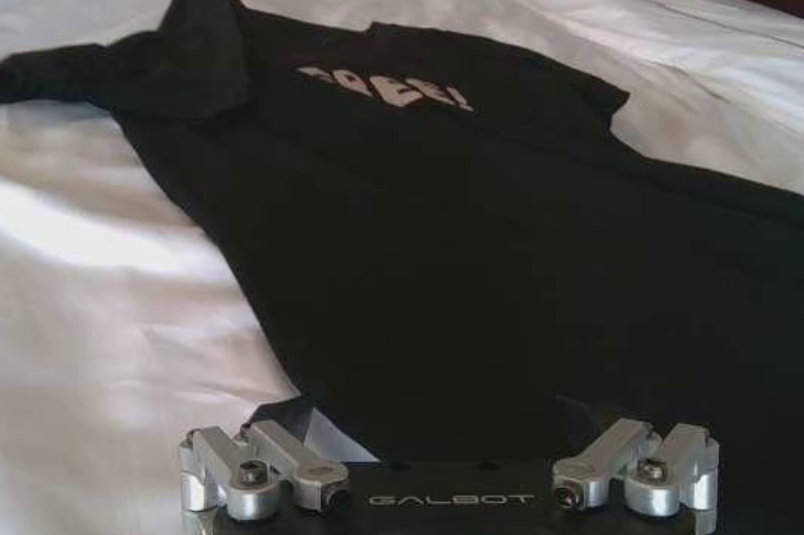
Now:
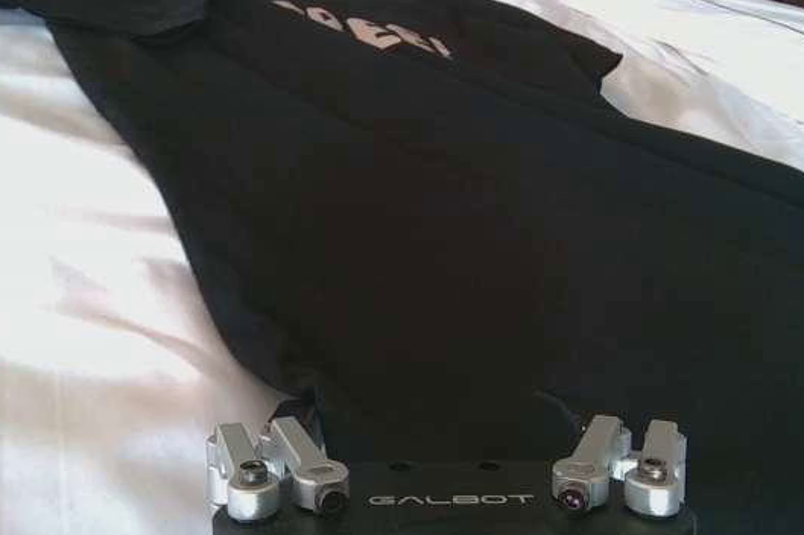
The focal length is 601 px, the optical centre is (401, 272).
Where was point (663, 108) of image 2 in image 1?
[672, 138]
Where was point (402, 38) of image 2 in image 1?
[422, 93]
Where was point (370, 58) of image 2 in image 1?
[394, 118]
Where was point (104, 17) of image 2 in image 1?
[159, 103]
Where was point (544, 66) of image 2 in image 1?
[556, 107]
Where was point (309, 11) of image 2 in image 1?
[335, 74]
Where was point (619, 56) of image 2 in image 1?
[626, 94]
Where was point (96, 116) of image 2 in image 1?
[166, 200]
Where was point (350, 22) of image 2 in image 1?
[373, 80]
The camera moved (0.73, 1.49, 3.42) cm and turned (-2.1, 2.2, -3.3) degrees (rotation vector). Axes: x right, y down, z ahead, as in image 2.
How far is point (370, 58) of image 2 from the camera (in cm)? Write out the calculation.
Match in image 1: (394, 118)
Lens distortion: small
With the camera's turn undone = (394, 118) rotated by (2.1, -2.2, 3.3) degrees = (380, 93)
Disparity in y = 93 - 58 = 35 px
Pixels from centre = 93 - 272 = -179 px
Depth = (focal length * move down - pixels from centre * move ahead) / disparity = (601 * 1.49 - (-179) * 3.42) / 35 = (895.49 - (-612.18)) / 35 = 1507.67 / 35 = 43.1 cm
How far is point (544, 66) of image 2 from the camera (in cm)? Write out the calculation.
Match in image 1: (556, 107)
Lens distortion: small
With the camera's turn undone = (556, 107) rotated by (2.1, -2.2, 3.3) degrees = (543, 93)
Disparity in y = 93 - 66 = 27 px
Pixels from centre = 93 - 272 = -179 px
Depth = (focal length * move down - pixels from centre * move ahead) / disparity = (601 * 1.49 - (-179) * 3.42) / 27 = (895.49 - (-612.18)) / 27 = 1507.67 / 27 = 55.8 cm
